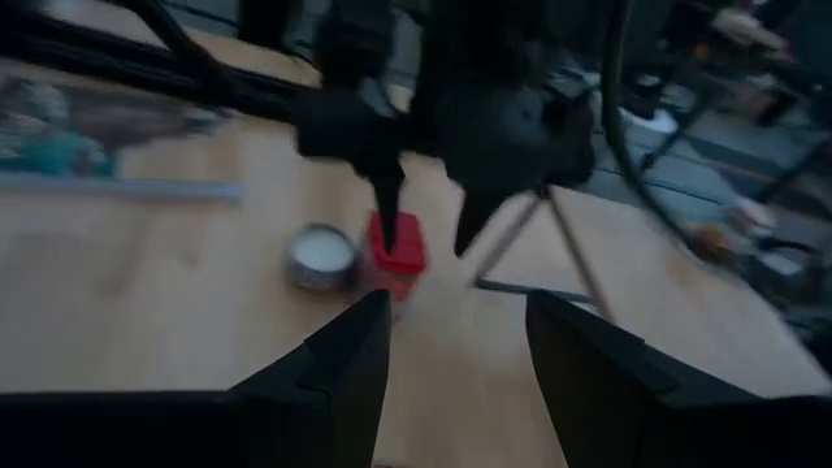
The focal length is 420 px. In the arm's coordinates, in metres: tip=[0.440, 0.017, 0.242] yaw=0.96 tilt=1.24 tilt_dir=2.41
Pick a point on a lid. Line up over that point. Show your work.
Lid: at (406, 261)
Going straight down, the gripper lands: below the picture
Gap right in the picture: about 0.031 m
Gap up in the picture: about 0.169 m
Picture right, in the arm's axes = (cos(yaw), sin(yaw)) = (cos(0.96), sin(0.96)) = (0.574, 0.819)
Picture up, in the arm's axes = (-sin(yaw), cos(yaw)) = (-0.819, 0.574)
Move = gap right * picture right + gap up * picture up = 0.031 * (0.574, 0.819) + 0.169 * (-0.819, 0.574) = (-0.121, 0.122) m
Target = tip + move = (0.440, 0.017) + (-0.121, 0.122) = (0.319, 0.139) m
Length of the move = sqrt((-0.121)^2 + 0.122^2) = 0.172 m
Lined up to begin with (within 0.02 m)? 0.172 >= 0.02, so no
